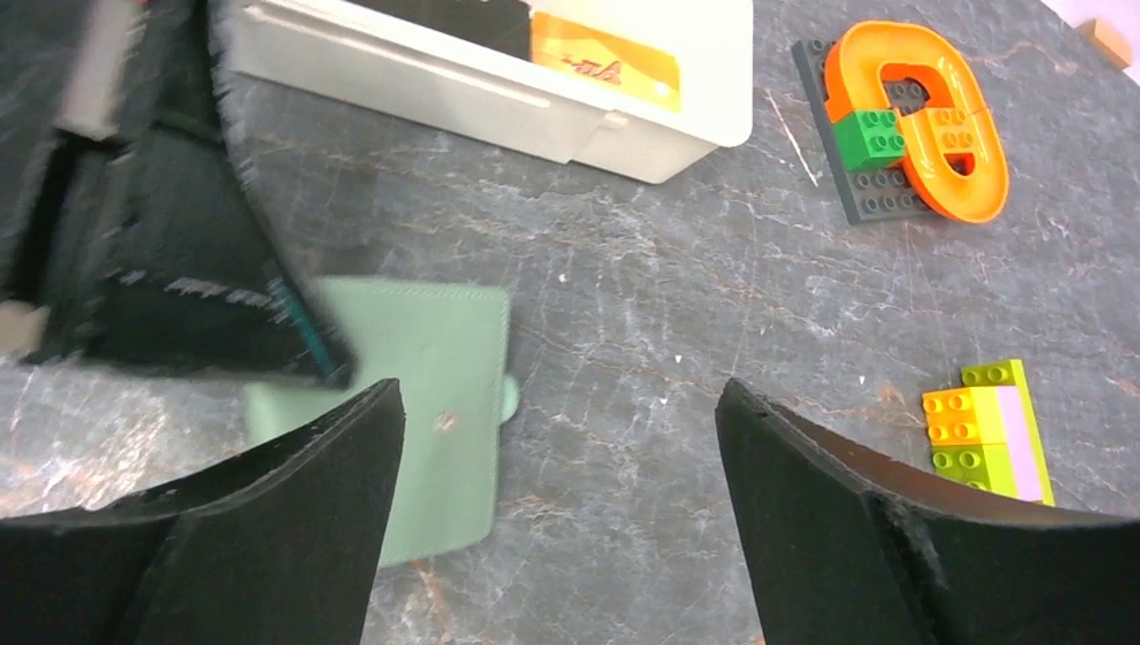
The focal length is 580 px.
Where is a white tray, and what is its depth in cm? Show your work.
Location: (645, 135)
Edge pixels: (309, 92), (749, 92)
Apparent size = 749 − 309 = 440 px
True size ≈ 20.0 cm
Distance = focal length × true size ÷ apparent size = 580 × 20.0 ÷ 440 = 26.4 cm
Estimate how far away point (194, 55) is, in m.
0.13
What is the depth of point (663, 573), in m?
0.27
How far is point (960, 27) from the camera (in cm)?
46.0
